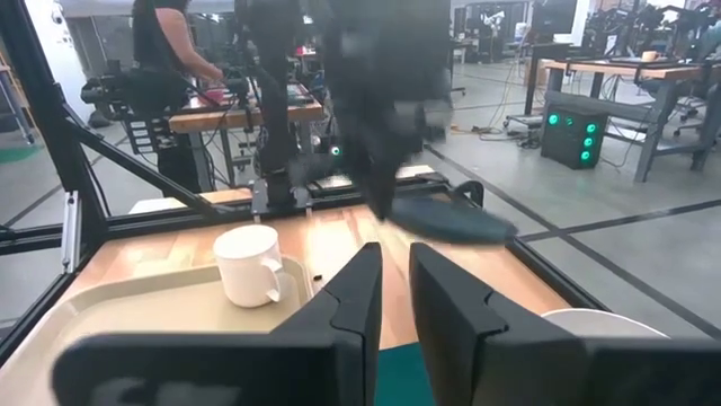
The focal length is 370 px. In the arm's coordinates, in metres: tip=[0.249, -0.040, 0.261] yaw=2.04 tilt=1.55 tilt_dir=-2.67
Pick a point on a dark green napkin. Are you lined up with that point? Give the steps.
Dark green napkin: at (403, 387)
Spot straight below the gripper: below the image
Error right in the image ≈ 0.020 m
Error up in the image ≈ 0.186 m
Image right, in the arm's axes = (cos(yaw), sin(yaw)) = (cos(2.04), sin(2.04)) = (-0.452, 0.892)
Image up, in the arm's axes = (-sin(yaw), cos(yaw)) = (-0.892, -0.452)
Move = error right × image right + error up × image up = 0.020 × (-0.452, 0.892) + 0.186 × (-0.892, -0.452) = (-0.175, -0.066) m
Target = tip + move = (0.249, -0.040) + (-0.175, -0.066) = (0.074, -0.106) m
Length of the move = √((-0.175)² + (-0.066)²) = 0.187 m
Lined up (within 0.02 m)? 0.187 ≥ 0.02, so no
